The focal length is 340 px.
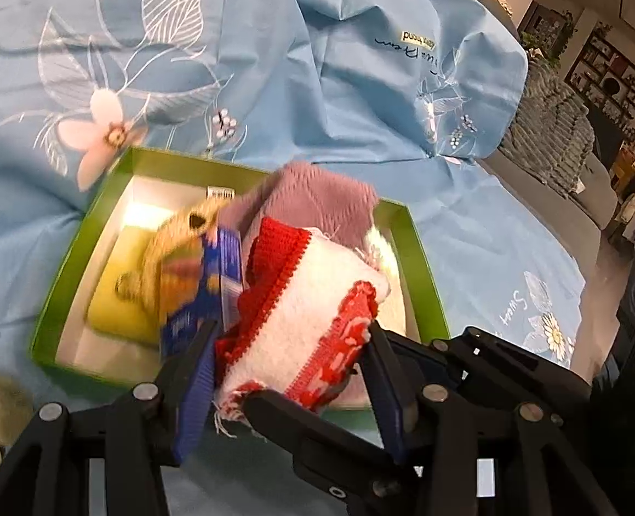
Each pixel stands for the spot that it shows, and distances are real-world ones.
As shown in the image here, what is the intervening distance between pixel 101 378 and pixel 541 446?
0.585 feet

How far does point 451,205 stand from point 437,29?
0.32 meters

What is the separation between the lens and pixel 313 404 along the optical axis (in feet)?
0.32

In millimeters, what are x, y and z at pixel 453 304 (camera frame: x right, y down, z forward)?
(162, 57, 376)

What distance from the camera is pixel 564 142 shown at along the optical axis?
0.98m

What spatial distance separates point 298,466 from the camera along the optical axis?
0.08 meters

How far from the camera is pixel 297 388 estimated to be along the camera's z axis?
0.315 feet

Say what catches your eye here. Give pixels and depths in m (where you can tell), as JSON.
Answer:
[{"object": "light blue floral sheet", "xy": [19, 103]}, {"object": "folded red-and-white cloth", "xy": [305, 317], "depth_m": 0.097}, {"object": "green box", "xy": [74, 262], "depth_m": 0.178}, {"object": "mauve cloth", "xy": [321, 197], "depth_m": 0.215}, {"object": "blue tissue pack", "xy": [212, 290], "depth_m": 0.165}, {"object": "tan plush", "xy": [153, 261], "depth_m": 0.209}]

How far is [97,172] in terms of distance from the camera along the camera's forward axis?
230mm

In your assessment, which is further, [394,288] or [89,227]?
[394,288]

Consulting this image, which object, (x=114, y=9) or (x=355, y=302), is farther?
(x=114, y=9)

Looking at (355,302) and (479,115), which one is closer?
(355,302)

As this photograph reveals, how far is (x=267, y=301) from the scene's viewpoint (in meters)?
0.10

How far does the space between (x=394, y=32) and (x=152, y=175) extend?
1.145 feet

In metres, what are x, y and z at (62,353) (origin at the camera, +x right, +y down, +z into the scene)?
(-0.162, 0.064, 0.164)

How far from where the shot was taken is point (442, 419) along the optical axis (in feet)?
0.23

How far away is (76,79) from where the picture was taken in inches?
7.12

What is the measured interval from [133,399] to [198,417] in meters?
0.02
